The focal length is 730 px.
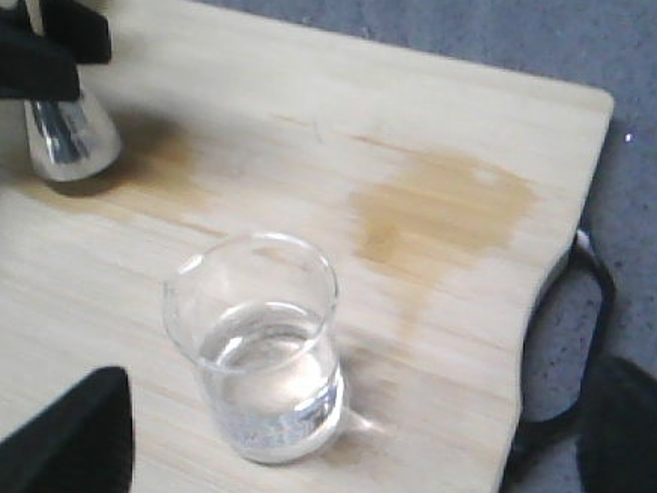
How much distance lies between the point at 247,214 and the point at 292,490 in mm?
122

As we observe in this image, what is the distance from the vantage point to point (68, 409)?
0.100 m

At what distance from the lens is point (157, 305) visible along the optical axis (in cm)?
28.6

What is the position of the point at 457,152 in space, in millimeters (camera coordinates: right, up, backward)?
(58, 42, -328)

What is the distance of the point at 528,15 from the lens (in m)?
0.426

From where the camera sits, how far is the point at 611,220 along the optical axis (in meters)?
0.319

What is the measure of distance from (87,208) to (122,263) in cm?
3.8

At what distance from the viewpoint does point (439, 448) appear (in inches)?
9.44

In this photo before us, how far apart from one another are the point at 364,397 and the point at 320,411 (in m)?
0.025

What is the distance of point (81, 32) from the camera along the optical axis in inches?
11.57

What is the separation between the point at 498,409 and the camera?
0.246 meters

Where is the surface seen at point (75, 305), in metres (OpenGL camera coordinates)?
(-0.096, -0.022, -0.289)

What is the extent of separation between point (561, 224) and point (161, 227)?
166mm

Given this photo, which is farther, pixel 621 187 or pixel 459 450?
pixel 621 187

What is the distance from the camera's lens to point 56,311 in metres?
0.288

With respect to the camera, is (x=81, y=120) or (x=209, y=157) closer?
(x=81, y=120)

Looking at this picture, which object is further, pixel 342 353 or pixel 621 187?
pixel 621 187

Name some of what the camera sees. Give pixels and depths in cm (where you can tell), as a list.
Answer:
- brown stain [444, 208]: 30.7 cm
- black cable [564, 350]
- beaker [263, 350]
